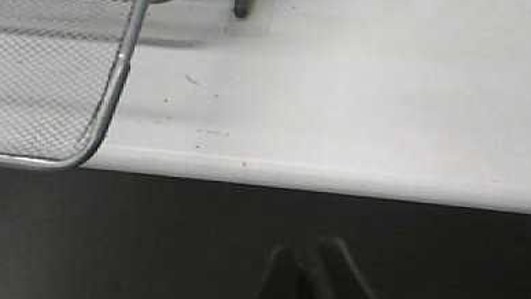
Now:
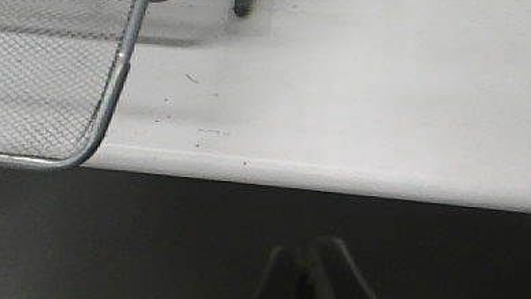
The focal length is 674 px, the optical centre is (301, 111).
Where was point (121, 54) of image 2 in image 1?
[121, 55]
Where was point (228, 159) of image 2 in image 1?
[228, 160]
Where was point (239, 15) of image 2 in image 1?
[238, 17]
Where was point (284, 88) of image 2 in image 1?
[284, 89]
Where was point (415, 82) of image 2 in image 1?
[414, 84]
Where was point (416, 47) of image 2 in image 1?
[415, 48]
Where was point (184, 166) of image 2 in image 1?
[184, 167]
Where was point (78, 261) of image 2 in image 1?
[78, 262]
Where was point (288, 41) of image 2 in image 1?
[288, 43]
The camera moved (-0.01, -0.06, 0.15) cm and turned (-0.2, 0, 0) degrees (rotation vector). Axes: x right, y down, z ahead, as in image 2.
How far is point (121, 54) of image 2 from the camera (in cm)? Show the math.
Match in image 1: (121, 55)
Lens distortion: small
With the camera's turn undone = (121, 55) rotated by (0.2, 0, 0) degrees = (121, 53)
Shift in y = 53 − 54 = -1 px, too small to triangulate
Estimated depth ≈ 29.9 cm
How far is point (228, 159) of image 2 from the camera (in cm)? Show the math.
Match in image 1: (228, 160)
Lens distortion: small
With the camera's turn undone = (228, 160) rotated by (0.2, 0, 0) degrees = (228, 158)
Shift in y = 158 − 159 = -1 px, too small to triangulate
Estimated depth ≈ 41.1 cm
